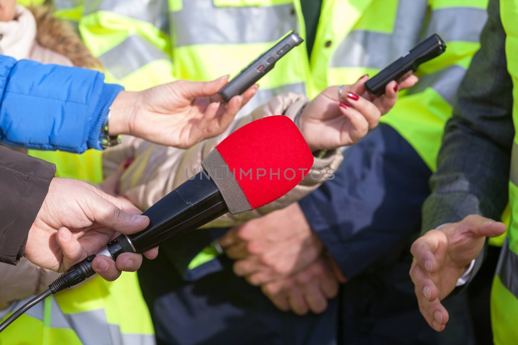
Question: What is the distance between the camera and the beige coat at (183,163)? (in centimeters) Roughly is fine.
Answer: 87

Question: the camera and the bracelet at (105,135) less than 40 cm apart?
Answer: No

Question: What's the depth of the red foam windscreen in this frame? (in centimeters) Roughly is fine.
Answer: 59

Question: Compute the depth of the red microphone at (216,188) in camera coordinates. (in centimeters) Roughly is fine.
Answer: 58

Question: How far is the beige coat at (183,163) from the red foam windscreen at (266,157)? (in centimeters) Roughly is fine.
Answer: 29

Question: Distance, the bracelet at (105,135) to the red microphone at (216,188)? (in centimeters) Roughly is fine.
Answer: 27

